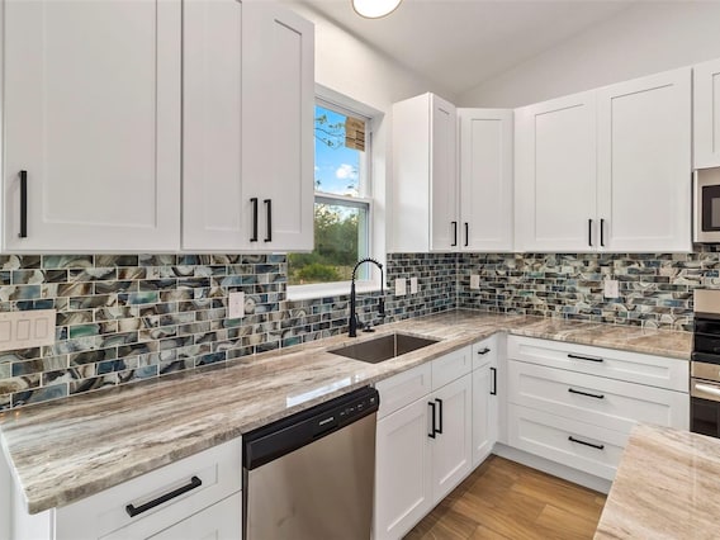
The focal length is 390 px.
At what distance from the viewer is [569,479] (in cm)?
239

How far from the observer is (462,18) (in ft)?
8.07

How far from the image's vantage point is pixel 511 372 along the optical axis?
254 cm

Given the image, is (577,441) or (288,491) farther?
(577,441)

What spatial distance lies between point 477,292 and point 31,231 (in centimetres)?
298

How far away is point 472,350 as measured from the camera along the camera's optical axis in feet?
7.50

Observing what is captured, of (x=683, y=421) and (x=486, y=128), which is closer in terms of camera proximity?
(x=683, y=421)

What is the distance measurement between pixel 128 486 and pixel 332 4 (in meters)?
2.36

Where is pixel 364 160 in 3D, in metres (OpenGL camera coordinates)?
(0.03, 0.75, -2.68)

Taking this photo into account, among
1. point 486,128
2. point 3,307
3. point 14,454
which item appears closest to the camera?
point 14,454

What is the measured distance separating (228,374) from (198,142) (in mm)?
877

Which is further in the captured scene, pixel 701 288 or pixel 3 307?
pixel 701 288

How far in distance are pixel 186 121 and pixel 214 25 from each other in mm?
365

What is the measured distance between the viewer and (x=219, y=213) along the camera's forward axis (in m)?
1.36

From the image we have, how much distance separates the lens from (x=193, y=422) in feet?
3.59

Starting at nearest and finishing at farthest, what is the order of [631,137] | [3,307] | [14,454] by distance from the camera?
[14,454], [3,307], [631,137]

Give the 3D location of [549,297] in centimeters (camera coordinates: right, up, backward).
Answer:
(142, -21, -296)

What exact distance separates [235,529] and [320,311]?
1196mm

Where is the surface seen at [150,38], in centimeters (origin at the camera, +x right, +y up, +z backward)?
(-63, 70, -116)

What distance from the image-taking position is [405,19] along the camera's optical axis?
7.84ft

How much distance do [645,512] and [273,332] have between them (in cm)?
154

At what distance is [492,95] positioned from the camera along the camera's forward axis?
10.6 ft

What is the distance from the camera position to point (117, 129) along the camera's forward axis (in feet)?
3.62
